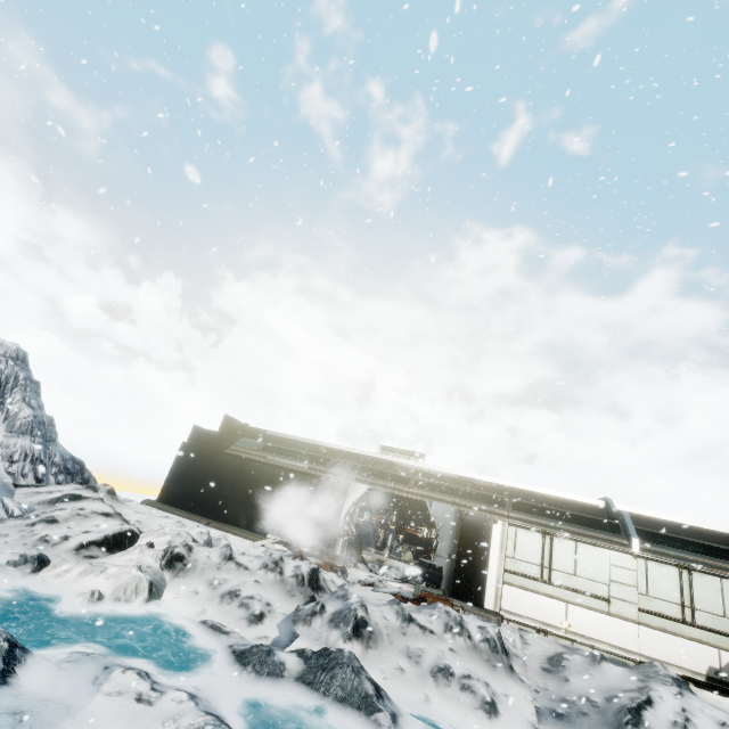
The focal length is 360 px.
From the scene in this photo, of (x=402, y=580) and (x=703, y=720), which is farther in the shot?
(x=402, y=580)

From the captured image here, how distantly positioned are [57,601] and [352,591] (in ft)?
23.1

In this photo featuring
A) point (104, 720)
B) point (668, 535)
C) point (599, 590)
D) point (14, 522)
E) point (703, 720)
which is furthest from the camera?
point (668, 535)

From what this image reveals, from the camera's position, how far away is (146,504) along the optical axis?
15383 mm

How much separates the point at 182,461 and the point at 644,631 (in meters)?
17.7

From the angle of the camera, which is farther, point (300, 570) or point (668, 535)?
point (668, 535)

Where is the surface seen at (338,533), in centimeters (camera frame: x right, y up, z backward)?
(-93, -611, -1317)

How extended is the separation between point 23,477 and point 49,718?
40.5 feet

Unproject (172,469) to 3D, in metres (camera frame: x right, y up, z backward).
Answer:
(-8.76, -4.81, -16.64)

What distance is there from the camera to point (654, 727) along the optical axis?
670 cm

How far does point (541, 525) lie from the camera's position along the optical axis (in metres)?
12.3

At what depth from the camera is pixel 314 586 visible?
9781 mm

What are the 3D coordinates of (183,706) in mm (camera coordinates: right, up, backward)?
(-2320, -4398, -4684)

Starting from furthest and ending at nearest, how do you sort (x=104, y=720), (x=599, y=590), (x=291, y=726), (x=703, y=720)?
(x=599, y=590), (x=703, y=720), (x=291, y=726), (x=104, y=720)

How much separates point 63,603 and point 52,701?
3541mm

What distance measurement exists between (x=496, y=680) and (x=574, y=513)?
708 centimetres

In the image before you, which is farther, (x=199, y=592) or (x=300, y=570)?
(x=300, y=570)

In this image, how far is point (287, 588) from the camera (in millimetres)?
9352

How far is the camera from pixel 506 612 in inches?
443

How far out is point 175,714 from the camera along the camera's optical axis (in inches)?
178

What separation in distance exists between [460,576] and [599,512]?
20.2 ft

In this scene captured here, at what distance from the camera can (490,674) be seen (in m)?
7.78

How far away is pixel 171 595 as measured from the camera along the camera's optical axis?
27.3 ft
